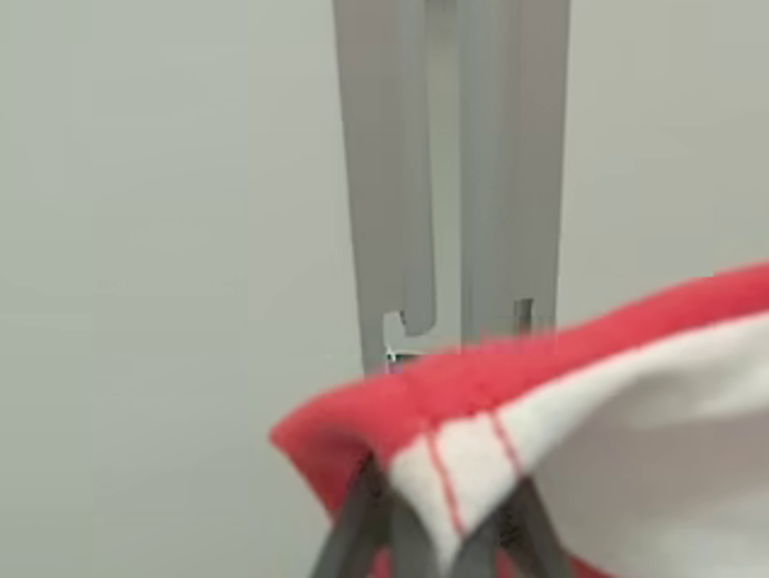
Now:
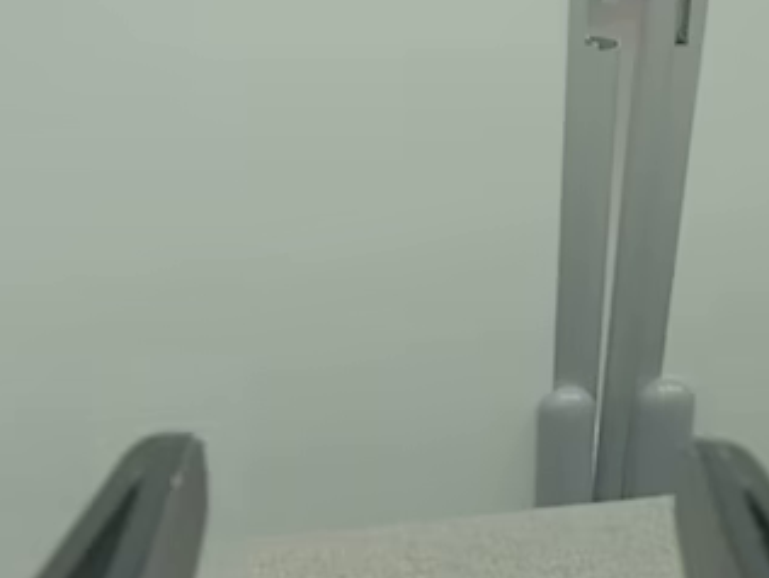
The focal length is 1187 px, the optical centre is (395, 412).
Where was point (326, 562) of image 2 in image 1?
out of view
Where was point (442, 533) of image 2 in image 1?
out of view
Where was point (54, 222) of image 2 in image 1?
out of view
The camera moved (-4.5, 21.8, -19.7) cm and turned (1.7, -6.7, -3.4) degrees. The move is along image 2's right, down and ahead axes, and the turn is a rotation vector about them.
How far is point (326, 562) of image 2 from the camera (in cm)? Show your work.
Same point in image 1: out of view, so can't triangulate
Estimated depth ≈ 46.1 cm
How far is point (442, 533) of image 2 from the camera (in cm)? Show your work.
Same point in image 1: out of view, so can't triangulate
Estimated depth ≈ 48.2 cm
